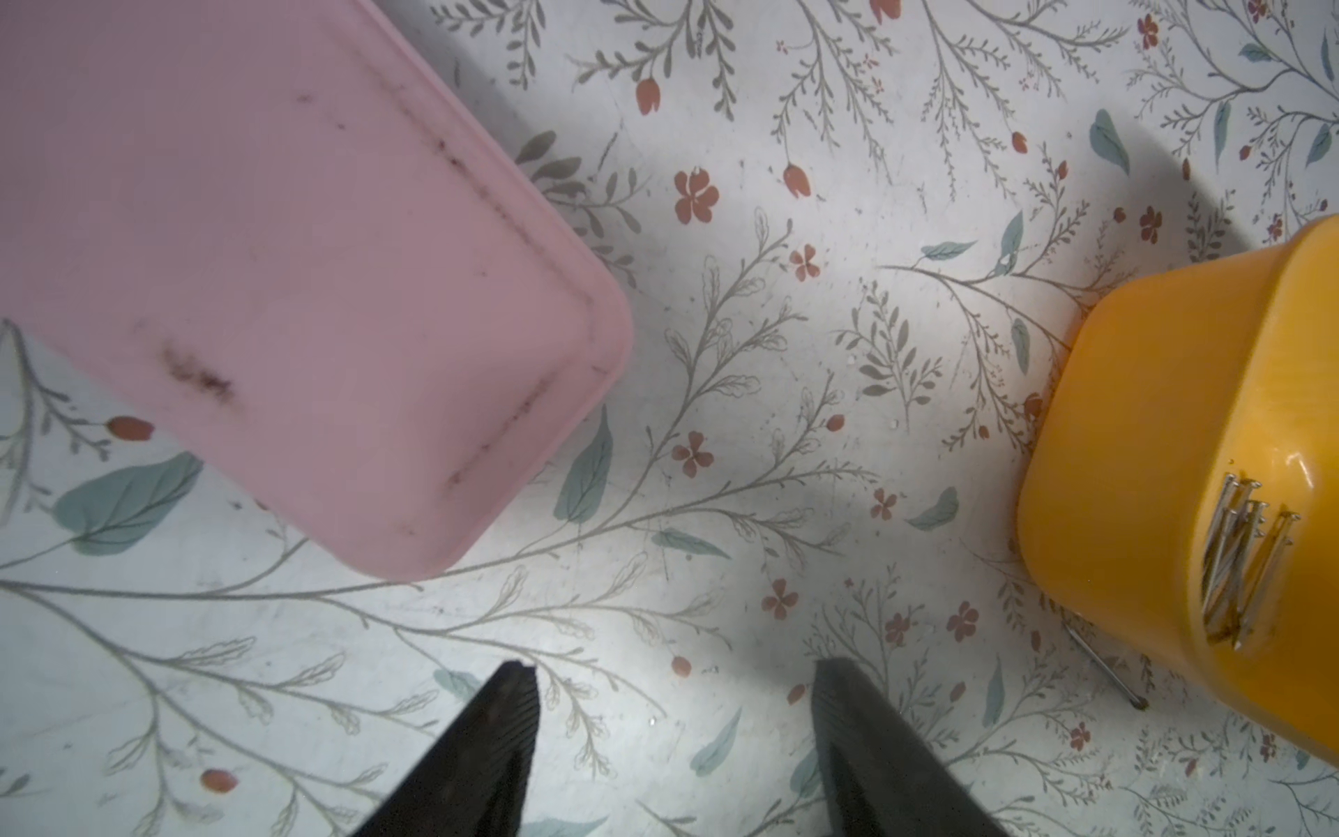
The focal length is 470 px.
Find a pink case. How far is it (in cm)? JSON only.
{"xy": [281, 248], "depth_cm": 9.5}
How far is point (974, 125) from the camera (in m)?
0.188
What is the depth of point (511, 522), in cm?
14.2
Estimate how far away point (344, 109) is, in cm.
9.7
